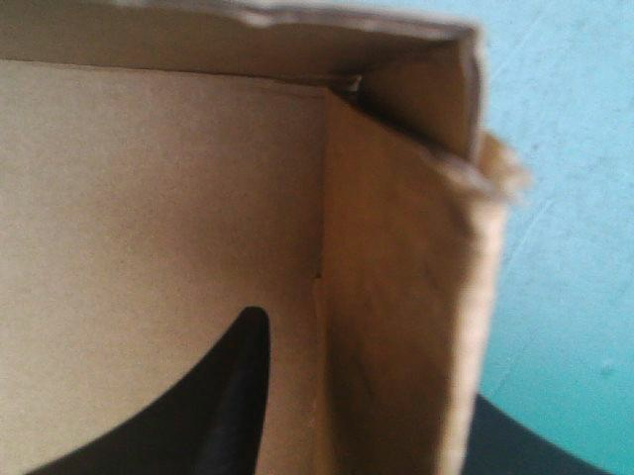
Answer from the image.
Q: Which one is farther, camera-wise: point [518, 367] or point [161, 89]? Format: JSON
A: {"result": "point [518, 367]"}
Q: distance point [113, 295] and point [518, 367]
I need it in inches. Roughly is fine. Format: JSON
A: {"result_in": 5}
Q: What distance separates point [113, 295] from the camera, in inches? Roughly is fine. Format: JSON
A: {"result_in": 6}
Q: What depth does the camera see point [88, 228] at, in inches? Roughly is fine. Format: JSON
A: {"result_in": 6}
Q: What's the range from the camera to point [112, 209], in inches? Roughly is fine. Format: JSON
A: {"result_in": 6}
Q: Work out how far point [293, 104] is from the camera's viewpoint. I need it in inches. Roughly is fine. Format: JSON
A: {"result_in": 6}
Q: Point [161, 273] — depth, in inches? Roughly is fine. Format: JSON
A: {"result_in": 6}
